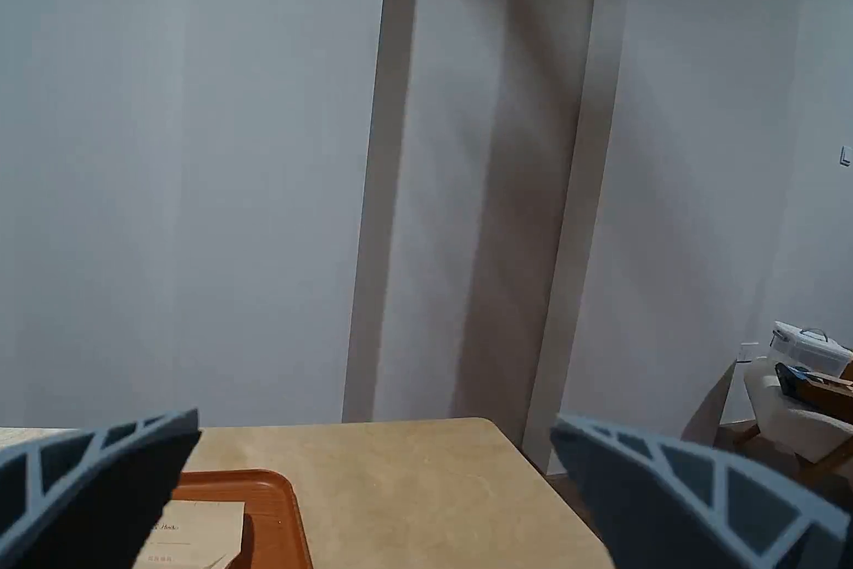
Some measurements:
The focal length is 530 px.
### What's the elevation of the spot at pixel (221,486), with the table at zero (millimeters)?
0 mm

